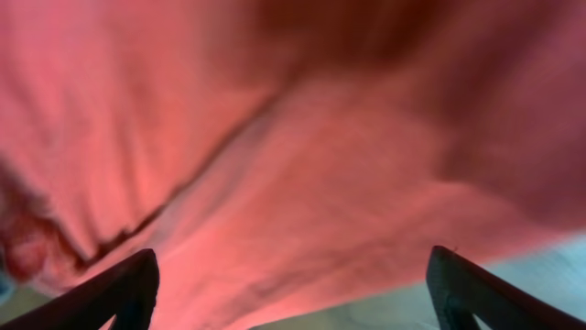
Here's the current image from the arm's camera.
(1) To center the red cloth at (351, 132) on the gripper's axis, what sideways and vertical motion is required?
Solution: You'd move 2.6 cm right and 3.0 cm up.
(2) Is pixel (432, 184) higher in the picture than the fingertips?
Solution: Yes.
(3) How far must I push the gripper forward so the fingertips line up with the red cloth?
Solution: Approximately 5.2 cm.
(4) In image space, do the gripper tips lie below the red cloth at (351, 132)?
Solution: Yes.
